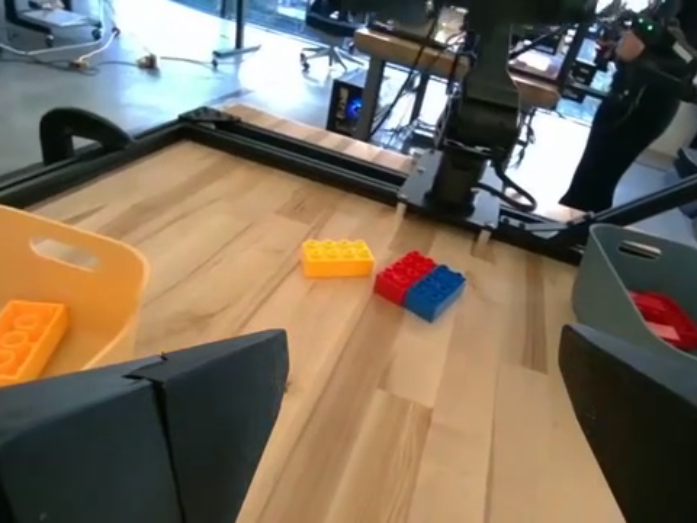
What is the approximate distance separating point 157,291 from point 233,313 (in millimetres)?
64

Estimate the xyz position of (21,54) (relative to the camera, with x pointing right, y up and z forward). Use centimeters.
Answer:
(-210.5, 133.4, 316.8)

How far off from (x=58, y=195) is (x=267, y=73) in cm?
378.5

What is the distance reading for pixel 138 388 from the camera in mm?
59

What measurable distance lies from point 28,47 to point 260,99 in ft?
5.18

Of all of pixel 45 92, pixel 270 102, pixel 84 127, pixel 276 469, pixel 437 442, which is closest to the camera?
pixel 276 469

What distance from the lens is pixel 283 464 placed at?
0.918 feet

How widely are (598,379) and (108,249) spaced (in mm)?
290

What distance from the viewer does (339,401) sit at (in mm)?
326

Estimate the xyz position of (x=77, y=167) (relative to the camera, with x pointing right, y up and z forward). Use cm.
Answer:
(-27.3, 9.5, 49.3)

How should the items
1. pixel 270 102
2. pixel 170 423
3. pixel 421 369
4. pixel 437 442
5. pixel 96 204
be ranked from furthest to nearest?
pixel 270 102 > pixel 96 204 > pixel 421 369 > pixel 437 442 > pixel 170 423

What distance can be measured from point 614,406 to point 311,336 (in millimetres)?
305

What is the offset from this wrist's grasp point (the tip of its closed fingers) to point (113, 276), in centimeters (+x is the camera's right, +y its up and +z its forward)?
(-16.3, 1.0, 19.3)

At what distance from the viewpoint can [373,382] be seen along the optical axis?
345 mm

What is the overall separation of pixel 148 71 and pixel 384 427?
3739 mm

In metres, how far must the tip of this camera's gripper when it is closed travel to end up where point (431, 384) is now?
0.26

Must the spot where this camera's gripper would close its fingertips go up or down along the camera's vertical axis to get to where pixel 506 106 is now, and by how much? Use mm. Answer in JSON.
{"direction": "up", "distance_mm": 189}

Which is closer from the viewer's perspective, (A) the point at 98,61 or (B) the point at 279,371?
(B) the point at 279,371

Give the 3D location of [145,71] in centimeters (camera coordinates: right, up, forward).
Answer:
(-142.9, 134.2, 342.7)

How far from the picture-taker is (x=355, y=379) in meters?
0.34

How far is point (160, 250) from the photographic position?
430mm

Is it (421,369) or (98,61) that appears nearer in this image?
(421,369)

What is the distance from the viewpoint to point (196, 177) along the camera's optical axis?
1.829ft

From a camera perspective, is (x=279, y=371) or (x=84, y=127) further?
(x=84, y=127)

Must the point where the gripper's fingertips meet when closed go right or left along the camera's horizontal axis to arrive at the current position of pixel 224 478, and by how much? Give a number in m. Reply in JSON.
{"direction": "left", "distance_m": 0.038}

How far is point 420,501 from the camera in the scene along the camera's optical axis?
10.78 inches

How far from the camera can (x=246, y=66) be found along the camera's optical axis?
3.98 meters
